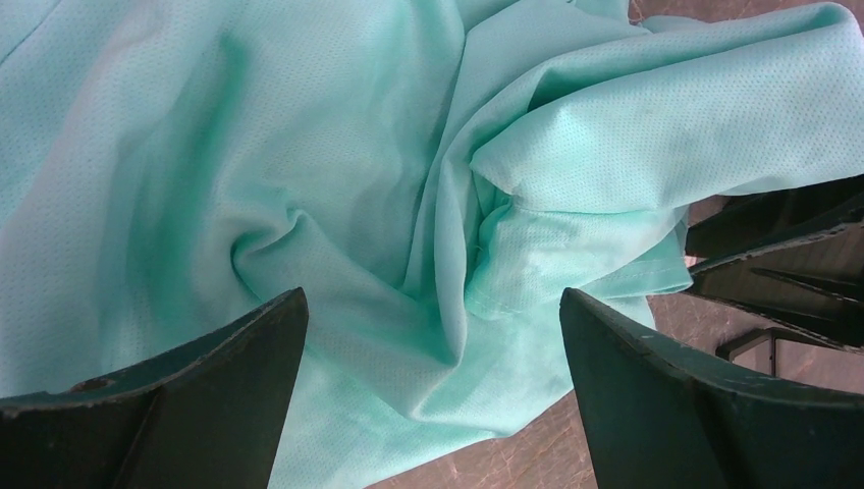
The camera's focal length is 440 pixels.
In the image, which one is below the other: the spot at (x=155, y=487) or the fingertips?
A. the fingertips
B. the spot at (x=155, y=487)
B
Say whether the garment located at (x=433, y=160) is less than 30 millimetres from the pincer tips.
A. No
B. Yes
A
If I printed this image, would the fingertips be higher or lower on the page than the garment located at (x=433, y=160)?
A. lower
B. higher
A
